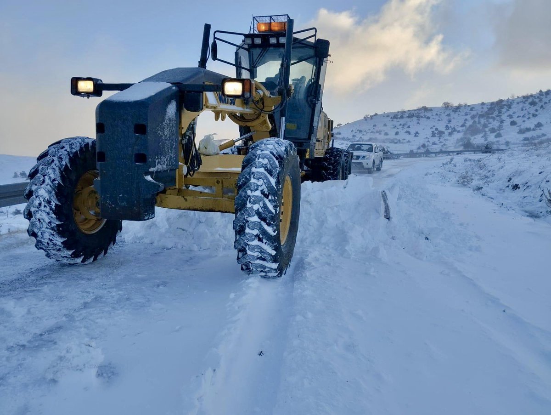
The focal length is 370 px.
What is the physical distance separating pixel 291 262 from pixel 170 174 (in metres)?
1.70

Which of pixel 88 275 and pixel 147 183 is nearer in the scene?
pixel 147 183

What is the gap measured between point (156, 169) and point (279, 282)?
154cm

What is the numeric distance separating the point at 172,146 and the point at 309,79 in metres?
4.72

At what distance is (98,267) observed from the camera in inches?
157

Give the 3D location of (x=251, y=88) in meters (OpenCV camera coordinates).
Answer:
(-0.21, -1.07, 3.32)

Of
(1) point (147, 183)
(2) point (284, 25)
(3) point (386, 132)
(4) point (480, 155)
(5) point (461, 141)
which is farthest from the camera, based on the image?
(3) point (386, 132)

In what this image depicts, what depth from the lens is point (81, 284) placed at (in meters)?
3.45

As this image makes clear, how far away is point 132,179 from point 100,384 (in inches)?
63.0

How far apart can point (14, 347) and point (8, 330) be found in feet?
0.92

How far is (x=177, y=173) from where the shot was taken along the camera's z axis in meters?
3.57

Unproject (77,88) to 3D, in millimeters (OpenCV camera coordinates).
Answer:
(-1947, -1164, 3648)

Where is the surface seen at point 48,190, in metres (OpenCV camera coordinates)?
(-2.20, -0.16, 3.60)

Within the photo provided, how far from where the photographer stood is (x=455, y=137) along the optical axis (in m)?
47.2

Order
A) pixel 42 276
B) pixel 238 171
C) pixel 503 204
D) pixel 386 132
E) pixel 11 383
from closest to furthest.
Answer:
pixel 11 383, pixel 42 276, pixel 238 171, pixel 503 204, pixel 386 132

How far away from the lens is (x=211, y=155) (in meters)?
5.65

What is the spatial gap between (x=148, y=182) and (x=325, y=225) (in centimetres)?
286

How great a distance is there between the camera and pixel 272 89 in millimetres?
6195

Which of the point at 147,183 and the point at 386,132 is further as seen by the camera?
the point at 386,132

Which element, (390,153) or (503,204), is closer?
(503,204)

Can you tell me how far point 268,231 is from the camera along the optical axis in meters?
3.20

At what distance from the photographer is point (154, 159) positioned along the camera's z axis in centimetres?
311

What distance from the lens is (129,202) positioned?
10.2 ft
